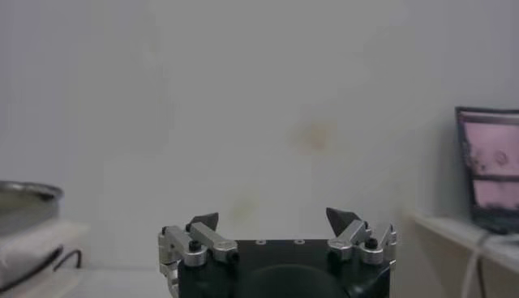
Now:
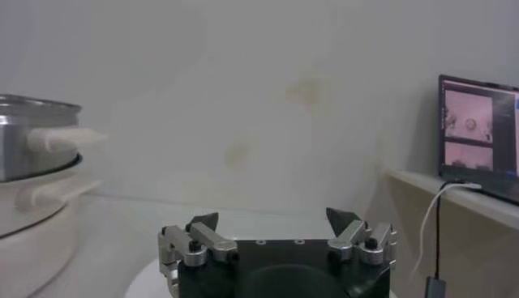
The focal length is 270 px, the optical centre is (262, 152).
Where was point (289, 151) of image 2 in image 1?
[299, 203]
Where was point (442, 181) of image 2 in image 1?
[478, 231]
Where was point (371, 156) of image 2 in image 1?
[390, 201]
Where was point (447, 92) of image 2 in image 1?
[467, 125]
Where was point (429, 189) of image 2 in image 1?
[464, 243]
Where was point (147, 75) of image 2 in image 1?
[143, 138]
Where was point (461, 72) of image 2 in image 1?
[479, 101]
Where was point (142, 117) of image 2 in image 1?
[140, 181]
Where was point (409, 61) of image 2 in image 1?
[419, 95]
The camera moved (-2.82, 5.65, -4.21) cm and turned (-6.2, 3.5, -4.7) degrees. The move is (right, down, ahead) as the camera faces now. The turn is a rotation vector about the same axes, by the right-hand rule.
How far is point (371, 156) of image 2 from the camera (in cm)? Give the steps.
Same point in image 1: (390, 201)
Lens distortion: small
With the camera's turn undone = (390, 201) rotated by (6.2, -3.5, 4.7) degrees = (366, 180)
Parallax in y = 180 - 156 = 24 px
Pixels from centre = 180 - 152 = 28 px
Depth = (focal length * move down - pixels from centre * move ahead) / parallax = (270 * 5.65 - 28 * (-4.21)) / 24 = (1525.5 - (-117.88)) / 24 = 1643.38 / 24 = 68.5 cm
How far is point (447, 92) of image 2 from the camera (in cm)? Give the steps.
Same point in image 1: (467, 125)
Lens distortion: small
With the camera's turn undone = (467, 125) rotated by (6.2, -3.5, 4.7) degrees = (447, 113)
Parallax in y = 113 - 92 = 21 px
Pixels from centre = 113 - 152 = -39 px
Depth = (focal length * move down - pixels from centre * move ahead) / parallax = (270 * 5.65 - (-39) * (-4.21)) / 21 = (1525.5 - 164.19) / 21 = 1361.31 / 21 = 64.8 cm
